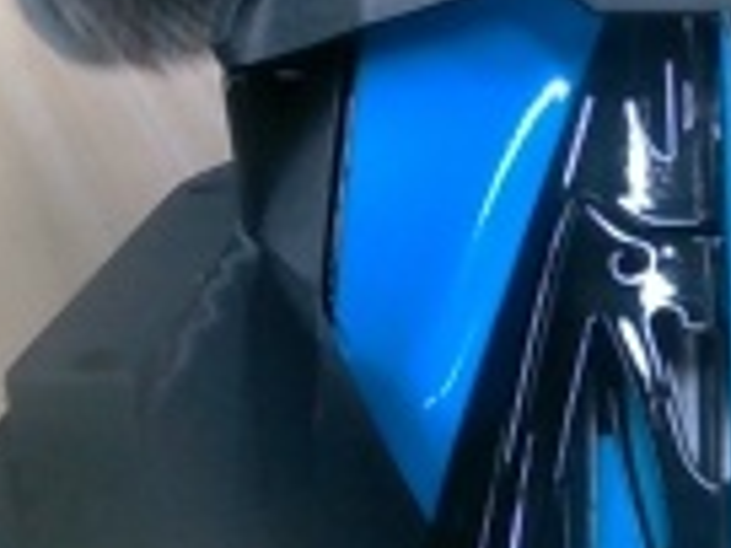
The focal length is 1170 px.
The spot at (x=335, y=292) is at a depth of 2.9in.
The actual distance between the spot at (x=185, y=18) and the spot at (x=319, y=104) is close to 2.6in.
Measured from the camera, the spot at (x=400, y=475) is 2.9in away.
